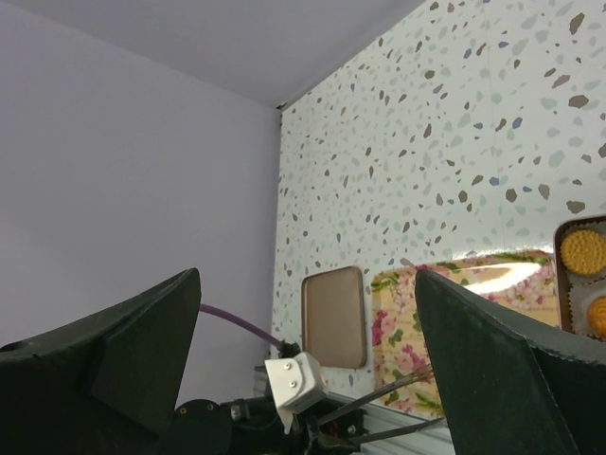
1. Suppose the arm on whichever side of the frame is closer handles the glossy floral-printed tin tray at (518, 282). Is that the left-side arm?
no
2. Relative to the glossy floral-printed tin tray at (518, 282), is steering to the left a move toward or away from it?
away from
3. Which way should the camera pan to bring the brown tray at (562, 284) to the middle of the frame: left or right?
right
